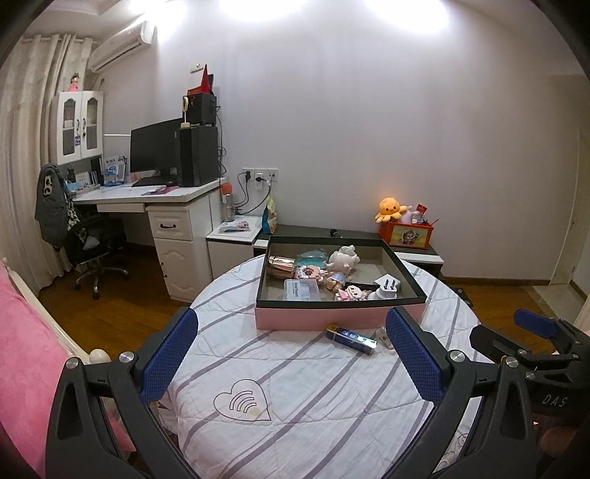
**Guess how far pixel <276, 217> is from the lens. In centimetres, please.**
148.7 cm

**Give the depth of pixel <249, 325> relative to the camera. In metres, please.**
0.341 m

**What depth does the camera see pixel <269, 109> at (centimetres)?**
130.9 cm

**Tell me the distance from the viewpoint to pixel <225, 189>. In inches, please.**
56.8 in

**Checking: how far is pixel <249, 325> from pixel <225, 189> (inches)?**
49.5 in

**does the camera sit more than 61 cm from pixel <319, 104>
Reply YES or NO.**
YES

